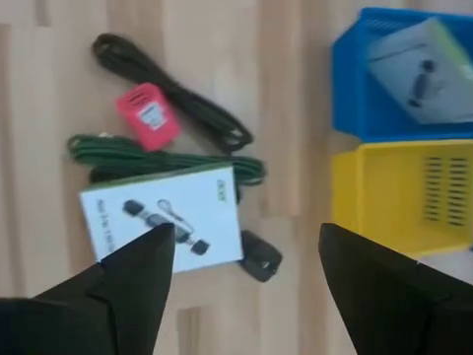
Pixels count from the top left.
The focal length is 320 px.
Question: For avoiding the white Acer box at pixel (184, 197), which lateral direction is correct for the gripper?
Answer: right

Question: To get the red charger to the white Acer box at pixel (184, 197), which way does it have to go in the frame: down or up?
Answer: down

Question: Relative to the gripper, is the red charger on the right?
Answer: no

